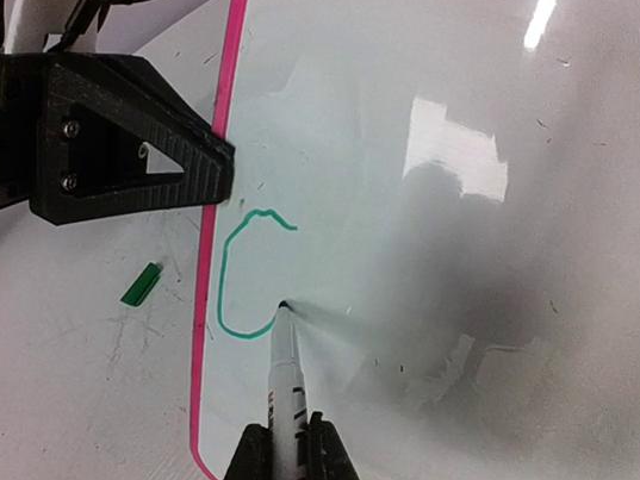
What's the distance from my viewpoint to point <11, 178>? Depth: 5.3 inches.
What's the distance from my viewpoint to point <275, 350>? Depth: 4.8 inches.
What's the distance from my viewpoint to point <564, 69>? Depth: 3.2 inches.
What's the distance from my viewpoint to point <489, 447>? Depth: 4.8 inches.
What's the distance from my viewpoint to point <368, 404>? Depth: 5.5 inches.
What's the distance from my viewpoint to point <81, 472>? Depth: 9.7 inches.
